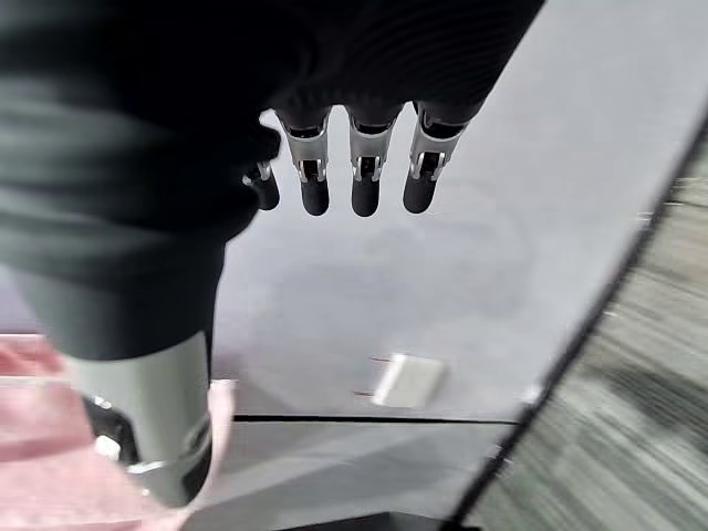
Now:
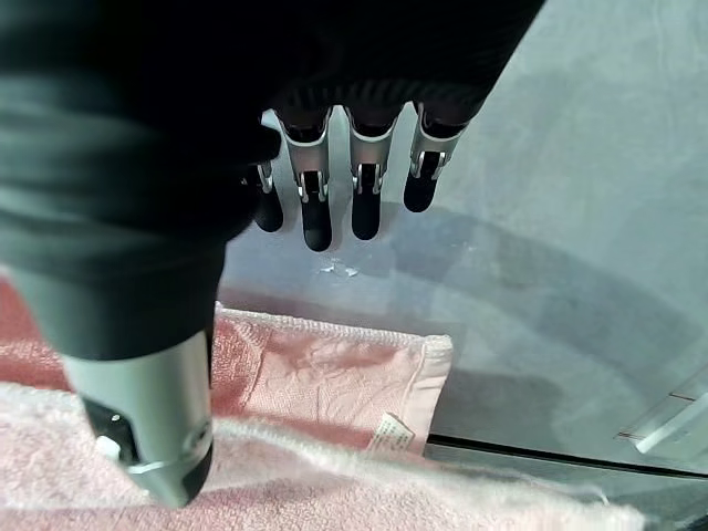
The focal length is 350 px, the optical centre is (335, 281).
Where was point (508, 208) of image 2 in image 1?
hidden
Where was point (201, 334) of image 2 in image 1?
on the gripper
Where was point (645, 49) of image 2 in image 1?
hidden
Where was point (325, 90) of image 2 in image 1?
on the gripper
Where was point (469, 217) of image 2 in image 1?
hidden
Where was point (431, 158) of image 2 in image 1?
on the gripper
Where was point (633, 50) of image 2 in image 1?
hidden
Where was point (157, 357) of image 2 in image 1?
on the gripper
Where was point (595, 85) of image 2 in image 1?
hidden
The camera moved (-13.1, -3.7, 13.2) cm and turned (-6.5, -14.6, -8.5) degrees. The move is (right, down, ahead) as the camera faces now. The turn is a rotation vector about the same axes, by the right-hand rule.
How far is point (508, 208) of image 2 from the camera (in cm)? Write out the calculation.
Match in image 1: hidden, so can't triangulate
Depth ≈ 21.7 cm
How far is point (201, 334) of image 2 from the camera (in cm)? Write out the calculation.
Match in image 1: it moves with the camera, so can't triangulate
Depth ≈ 7.9 cm
